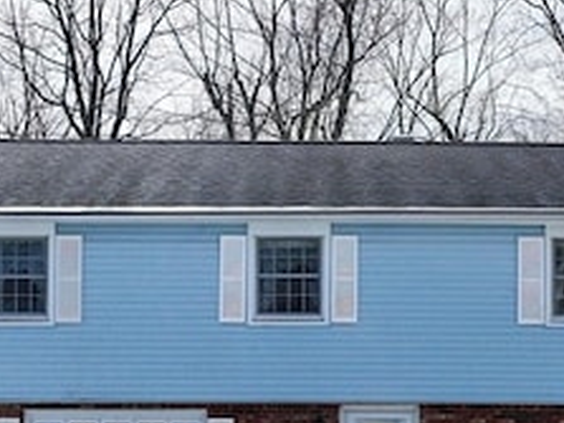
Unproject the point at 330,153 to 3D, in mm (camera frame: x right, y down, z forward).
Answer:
(767, -904, 15473)

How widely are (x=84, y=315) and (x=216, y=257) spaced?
188cm

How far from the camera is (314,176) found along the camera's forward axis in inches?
561

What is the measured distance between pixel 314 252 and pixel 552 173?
386 centimetres

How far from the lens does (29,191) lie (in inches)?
539

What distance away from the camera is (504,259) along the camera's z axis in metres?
12.9

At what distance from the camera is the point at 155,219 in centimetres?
1300

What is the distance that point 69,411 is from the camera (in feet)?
43.3

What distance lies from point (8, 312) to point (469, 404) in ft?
20.4

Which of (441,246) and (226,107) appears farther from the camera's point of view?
(226,107)

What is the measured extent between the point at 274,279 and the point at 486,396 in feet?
10.5

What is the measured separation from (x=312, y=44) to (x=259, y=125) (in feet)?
9.88

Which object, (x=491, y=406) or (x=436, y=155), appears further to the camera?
(x=436, y=155)

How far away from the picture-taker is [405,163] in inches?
587

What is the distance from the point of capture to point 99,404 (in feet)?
43.1

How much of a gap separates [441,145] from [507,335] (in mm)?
4006

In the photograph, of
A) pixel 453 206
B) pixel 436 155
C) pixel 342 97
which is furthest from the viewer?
pixel 342 97

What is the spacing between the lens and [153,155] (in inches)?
600

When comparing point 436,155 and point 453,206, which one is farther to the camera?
point 436,155

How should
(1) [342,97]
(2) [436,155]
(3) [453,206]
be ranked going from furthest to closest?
(1) [342,97] → (2) [436,155] → (3) [453,206]

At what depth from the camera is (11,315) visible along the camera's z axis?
13.1m

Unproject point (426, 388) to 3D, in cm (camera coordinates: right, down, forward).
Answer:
(191, 234, 1275)

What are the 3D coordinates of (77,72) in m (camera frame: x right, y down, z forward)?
(-6.28, -4.26, 31.11)
